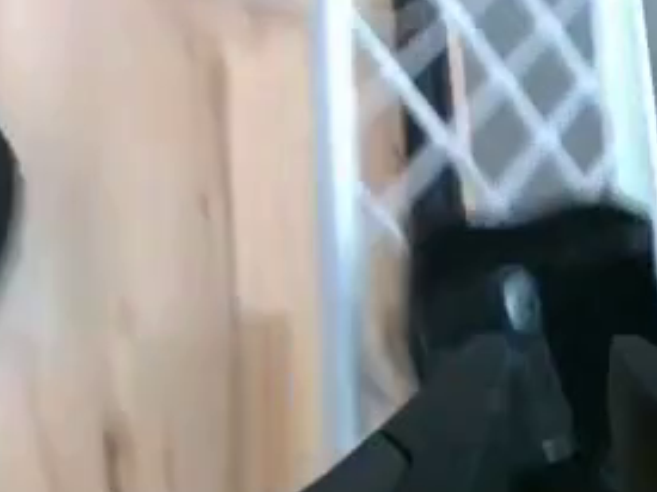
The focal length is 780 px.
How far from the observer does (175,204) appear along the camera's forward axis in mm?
345

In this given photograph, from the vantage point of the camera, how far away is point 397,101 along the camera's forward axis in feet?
0.727

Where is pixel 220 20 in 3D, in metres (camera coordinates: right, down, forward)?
(-0.047, -0.104, 0.371)

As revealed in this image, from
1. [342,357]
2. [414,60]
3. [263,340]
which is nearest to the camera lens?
[342,357]

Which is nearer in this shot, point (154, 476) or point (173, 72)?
point (154, 476)

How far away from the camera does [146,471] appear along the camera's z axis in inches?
12.48

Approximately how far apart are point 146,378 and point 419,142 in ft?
0.527

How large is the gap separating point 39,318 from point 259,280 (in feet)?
0.288

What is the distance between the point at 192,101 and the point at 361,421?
204mm

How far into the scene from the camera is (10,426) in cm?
29.9

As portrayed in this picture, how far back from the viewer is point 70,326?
31.5 centimetres

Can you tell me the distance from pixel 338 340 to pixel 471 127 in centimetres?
8.2

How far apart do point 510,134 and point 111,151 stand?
0.555 feet

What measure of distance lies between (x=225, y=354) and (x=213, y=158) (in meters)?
0.085

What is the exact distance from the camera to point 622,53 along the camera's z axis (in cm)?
27.8

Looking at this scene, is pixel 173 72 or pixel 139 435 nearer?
pixel 139 435

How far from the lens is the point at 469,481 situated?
0.065 metres

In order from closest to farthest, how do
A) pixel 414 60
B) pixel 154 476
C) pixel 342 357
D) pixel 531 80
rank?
pixel 342 357
pixel 414 60
pixel 531 80
pixel 154 476

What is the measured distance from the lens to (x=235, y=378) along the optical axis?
0.341 meters

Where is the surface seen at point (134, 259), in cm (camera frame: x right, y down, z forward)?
(-7.5, 0.5, 33.2)

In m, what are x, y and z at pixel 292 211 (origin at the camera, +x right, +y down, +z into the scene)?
(-0.015, -0.016, 0.371)

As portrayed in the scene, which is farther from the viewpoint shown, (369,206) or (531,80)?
(531,80)

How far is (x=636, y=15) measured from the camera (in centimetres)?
28.0
